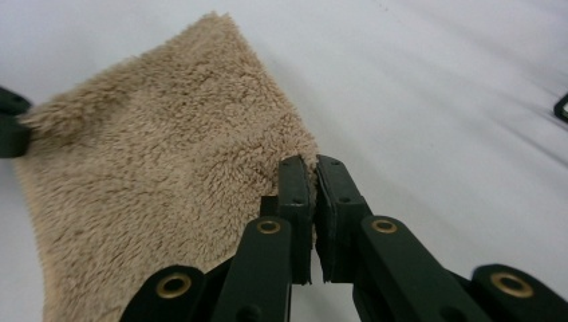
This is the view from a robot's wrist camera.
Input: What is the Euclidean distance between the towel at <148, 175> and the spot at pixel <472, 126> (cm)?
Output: I'd say 16.8 centimetres.
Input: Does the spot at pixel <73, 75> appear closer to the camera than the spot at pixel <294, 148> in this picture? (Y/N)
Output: N
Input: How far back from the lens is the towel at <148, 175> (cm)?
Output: Close to 12.9 centimetres.
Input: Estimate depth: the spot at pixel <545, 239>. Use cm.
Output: About 12.9 centimetres.
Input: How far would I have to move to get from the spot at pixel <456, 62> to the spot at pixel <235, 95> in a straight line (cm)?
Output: My estimate is 14.0 centimetres.
